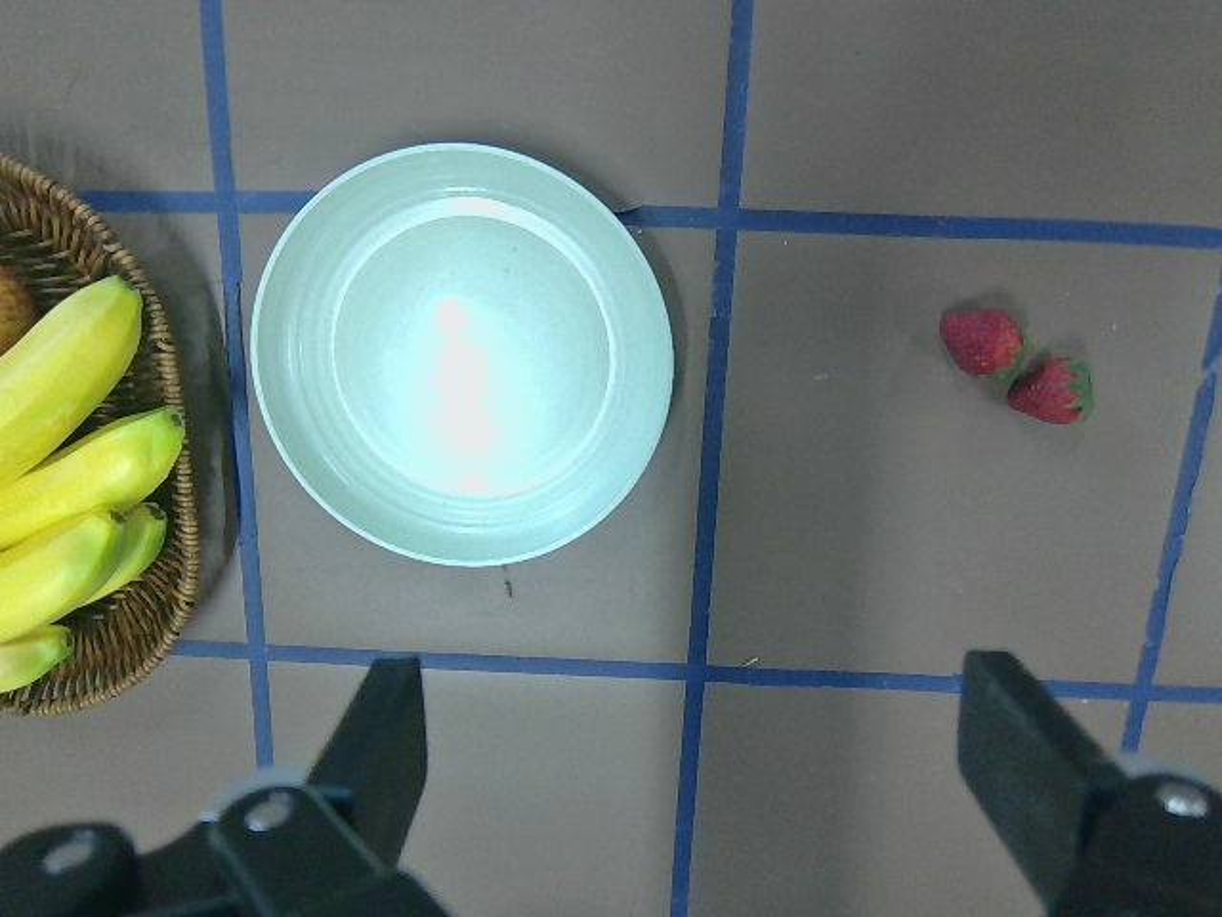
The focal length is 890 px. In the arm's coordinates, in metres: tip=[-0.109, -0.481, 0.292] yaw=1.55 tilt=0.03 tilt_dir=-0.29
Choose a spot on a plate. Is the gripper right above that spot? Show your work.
Plate: pixel (464, 352)
Where the gripper would land: (668, 402)
Error right in the picture ≈ -0.097 m
Error up in the picture ≈ 0.023 m
Picture right, in the arm's axes = (cos(yaw), sin(yaw)) = (cos(1.55), sin(1.55)) = (0.021, 1.000)
Picture up, in the arm's axes = (-sin(yaw), cos(yaw)) = (-1.000, 0.021)
Move = error right × picture right + error up × picture up = -0.097 × (0.021, 1.000) + 0.023 × (-1.000, 0.021) = (-0.025, -0.097) m
Goal = tip + move = (-0.109, -0.481) + (-0.025, -0.097) = (-0.134, -0.578) m
Length of the move = √((-0.025)² + (-0.097)²) = 0.100 m
Lined up (within 0.02 m)? 0.100 ≥ 0.02, so no
